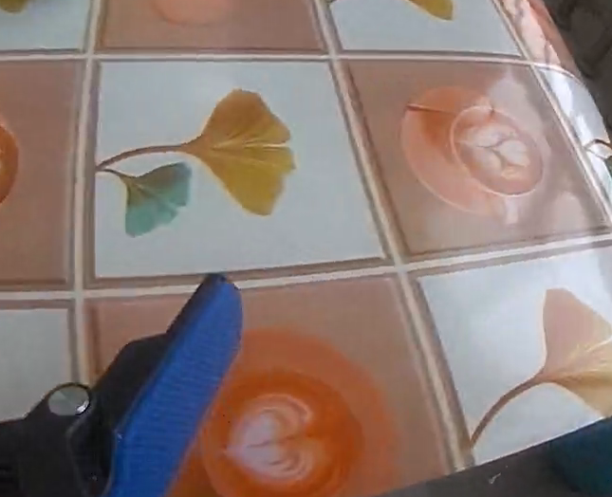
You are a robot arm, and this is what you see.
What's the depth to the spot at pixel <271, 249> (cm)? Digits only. 18.5
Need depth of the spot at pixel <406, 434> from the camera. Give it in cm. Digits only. 16.4
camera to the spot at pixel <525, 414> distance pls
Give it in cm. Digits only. 17.1
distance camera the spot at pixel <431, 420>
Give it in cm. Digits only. 16.7
